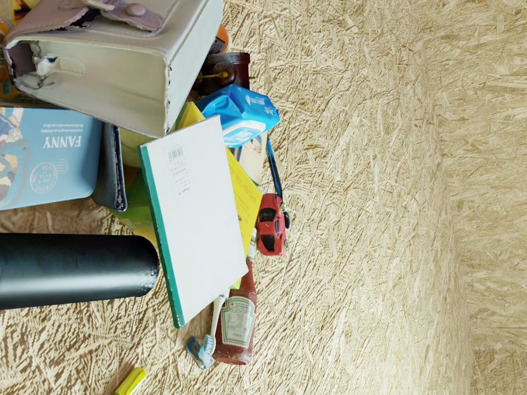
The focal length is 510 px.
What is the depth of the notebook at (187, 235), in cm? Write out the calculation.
Edge pixels: (179, 131), (211, 303)
Real span ≈ 20.1 cm
Span in pixels = √((211 − 179)² + (303 − 131)²) = 175 px
Depth = focal length × real span / span in pixels = 510 × 20.1 / 175 = 58.6 cm
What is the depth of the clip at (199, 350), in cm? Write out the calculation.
Edge pixels: (205, 335), (205, 369)
Real span ≈ 4.6 cm
Span in pixels = 369 − 335 = 34 px
Depth = focal length × real span / span in pixels = 510 × 4.6 / 34 = 69.0 cm
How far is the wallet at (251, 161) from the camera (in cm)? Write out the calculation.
Edge pixels: (260, 134), (259, 185)
Real span ≈ 8.4 cm
Span in pixels = √((260 − 259)² + (185 − 134)²) = 51 px
Depth = focal length × real span / span in pixels = 510 × 8.4 / 51 = 84.0 cm
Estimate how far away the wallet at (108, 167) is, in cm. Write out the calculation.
Edge pixels: (117, 127), (105, 207)
Real span ≈ 8.2 cm
Span in pixels = √((117 − 105)² + (207 − 127)²) = 81 px
Depth = focal length × real span / span in pixels = 510 × 8.2 / 81 = 51.6 cm
